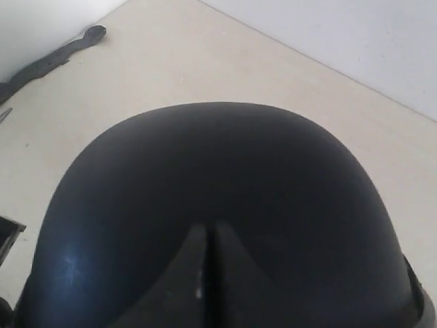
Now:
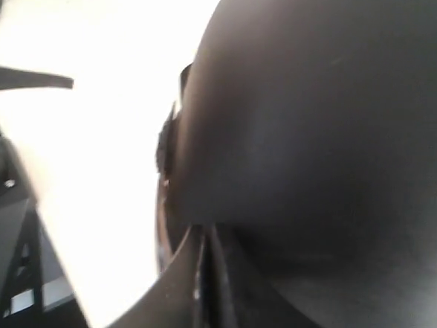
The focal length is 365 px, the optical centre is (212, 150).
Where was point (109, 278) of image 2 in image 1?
out of view
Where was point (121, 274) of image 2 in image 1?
out of view
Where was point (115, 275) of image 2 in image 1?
out of view
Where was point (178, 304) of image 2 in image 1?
on the gripper
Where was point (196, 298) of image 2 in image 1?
on the gripper
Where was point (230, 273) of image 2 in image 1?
on the gripper
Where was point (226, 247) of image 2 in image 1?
on the gripper
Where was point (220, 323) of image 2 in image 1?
on the gripper
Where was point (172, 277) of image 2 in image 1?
on the gripper
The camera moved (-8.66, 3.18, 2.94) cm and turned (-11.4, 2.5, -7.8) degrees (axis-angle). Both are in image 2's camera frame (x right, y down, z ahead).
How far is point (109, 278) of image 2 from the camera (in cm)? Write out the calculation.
In image 1: out of view, so can't triangulate
Depth by eye: about 45.4 cm
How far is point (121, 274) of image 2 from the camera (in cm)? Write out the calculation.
In image 1: out of view, so can't triangulate
Depth by eye: about 45.5 cm
